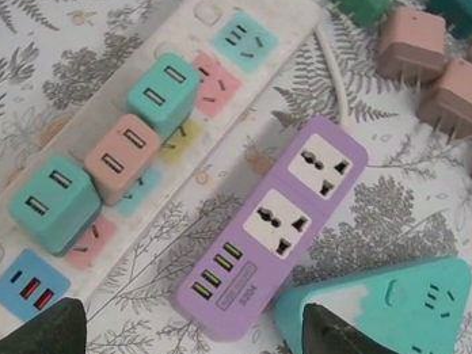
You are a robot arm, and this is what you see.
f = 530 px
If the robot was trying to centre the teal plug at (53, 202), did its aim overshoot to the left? no
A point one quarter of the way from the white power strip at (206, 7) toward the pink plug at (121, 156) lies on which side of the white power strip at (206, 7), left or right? left
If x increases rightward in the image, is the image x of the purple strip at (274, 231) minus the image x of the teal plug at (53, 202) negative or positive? positive
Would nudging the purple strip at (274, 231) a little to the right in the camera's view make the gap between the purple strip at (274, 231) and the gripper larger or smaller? larger
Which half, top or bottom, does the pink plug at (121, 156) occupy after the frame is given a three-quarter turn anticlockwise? top
